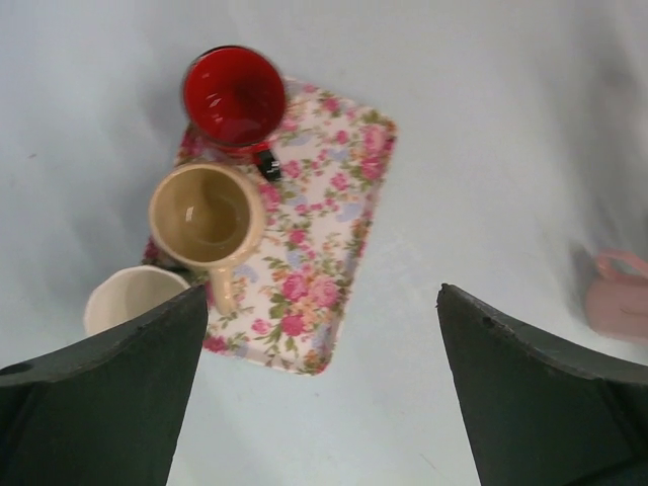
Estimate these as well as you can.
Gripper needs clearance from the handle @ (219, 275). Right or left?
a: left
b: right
b
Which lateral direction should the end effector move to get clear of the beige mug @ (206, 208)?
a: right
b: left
a
